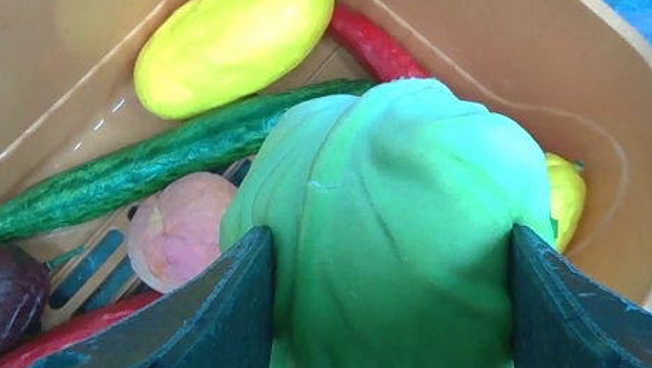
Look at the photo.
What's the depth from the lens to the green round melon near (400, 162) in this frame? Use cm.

Close to 13.2 centimeters.

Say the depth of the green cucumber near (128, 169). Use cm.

33.0 centimeters or so.

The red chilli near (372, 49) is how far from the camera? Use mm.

It's about 354 millimeters away.

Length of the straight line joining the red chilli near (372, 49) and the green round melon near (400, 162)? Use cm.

Around 23.4 centimeters.

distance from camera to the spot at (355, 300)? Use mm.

Approximately 131 millimeters.

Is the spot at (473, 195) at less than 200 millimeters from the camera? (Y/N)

Y

